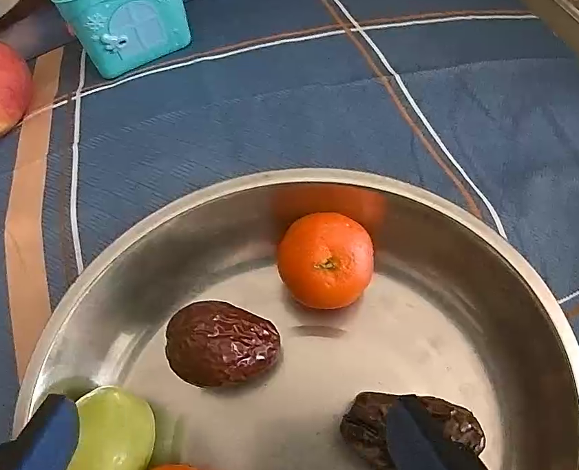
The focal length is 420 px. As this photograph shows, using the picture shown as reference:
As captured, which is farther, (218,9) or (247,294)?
(218,9)

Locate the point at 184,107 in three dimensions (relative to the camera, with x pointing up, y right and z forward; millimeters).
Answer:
(79, -61, 242)

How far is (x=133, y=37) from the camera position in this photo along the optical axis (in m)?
0.247

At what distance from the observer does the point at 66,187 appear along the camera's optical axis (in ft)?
0.700

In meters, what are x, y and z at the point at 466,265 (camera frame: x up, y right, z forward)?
(-0.012, 0.077, 0.171)

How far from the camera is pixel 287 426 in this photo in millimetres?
162

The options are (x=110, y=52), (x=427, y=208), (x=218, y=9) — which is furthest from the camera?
(x=218, y=9)

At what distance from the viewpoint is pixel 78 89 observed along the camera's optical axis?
0.262 m

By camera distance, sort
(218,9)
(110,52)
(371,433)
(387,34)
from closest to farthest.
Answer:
(371,433) → (110,52) → (387,34) → (218,9)

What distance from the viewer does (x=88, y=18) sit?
8.52 inches

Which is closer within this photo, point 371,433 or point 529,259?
point 371,433

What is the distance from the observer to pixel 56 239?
0.649 feet

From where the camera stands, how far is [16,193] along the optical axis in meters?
0.216

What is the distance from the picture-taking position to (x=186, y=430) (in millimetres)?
160

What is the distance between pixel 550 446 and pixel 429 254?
0.329 ft

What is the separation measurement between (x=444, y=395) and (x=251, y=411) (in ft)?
0.275

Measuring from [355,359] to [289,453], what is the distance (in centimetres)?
4.9

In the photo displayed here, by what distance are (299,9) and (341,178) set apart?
189 millimetres

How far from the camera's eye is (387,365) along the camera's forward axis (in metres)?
0.173

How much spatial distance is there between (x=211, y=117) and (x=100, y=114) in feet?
0.247

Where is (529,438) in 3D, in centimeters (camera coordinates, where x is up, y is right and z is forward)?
(-8.1, 10.7, 14.4)

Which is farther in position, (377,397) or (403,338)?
(403,338)

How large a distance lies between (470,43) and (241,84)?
174mm
